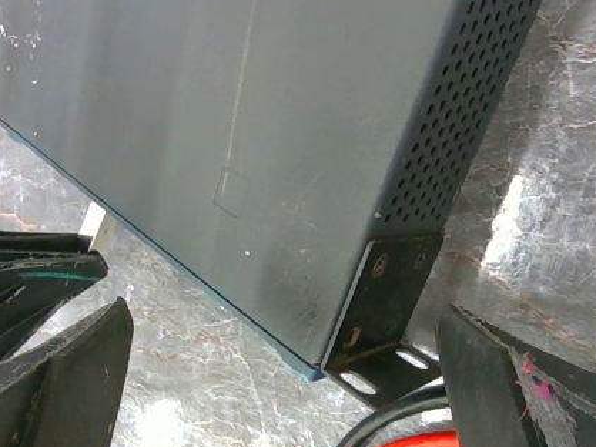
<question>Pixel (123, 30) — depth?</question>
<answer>Around 0.215 m</answer>
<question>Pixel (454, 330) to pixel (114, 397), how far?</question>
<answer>Around 0.084 m</answer>
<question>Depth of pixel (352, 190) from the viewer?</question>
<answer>Around 0.148 m</answer>
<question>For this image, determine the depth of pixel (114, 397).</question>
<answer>Around 0.133 m</answer>
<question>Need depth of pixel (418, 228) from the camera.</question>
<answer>Around 0.164 m</answer>
